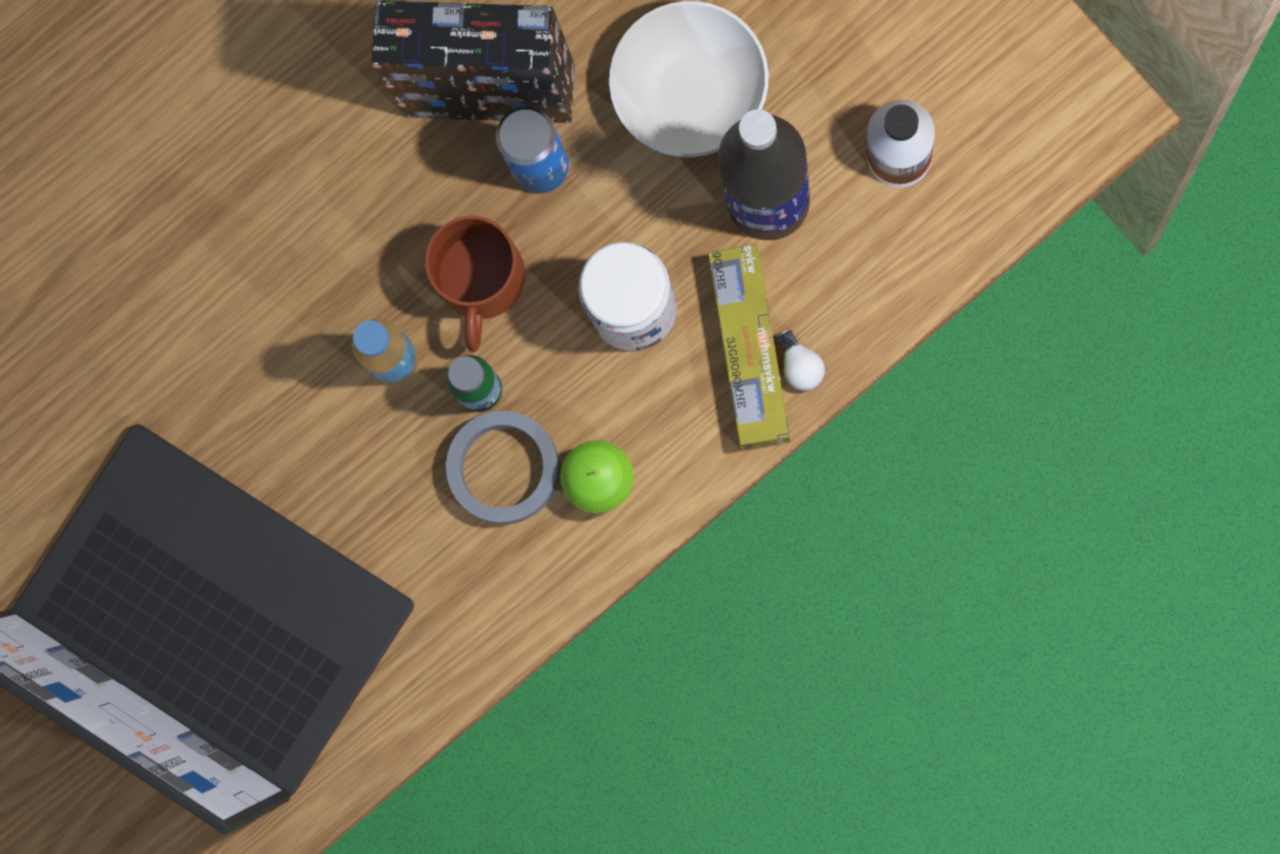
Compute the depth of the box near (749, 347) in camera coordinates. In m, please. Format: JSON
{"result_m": 2.74}
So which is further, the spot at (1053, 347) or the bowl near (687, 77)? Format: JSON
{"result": "spot at (1053, 347)"}
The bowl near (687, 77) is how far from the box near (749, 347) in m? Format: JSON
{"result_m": 0.27}
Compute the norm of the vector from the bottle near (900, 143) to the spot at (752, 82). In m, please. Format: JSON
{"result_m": 0.19}
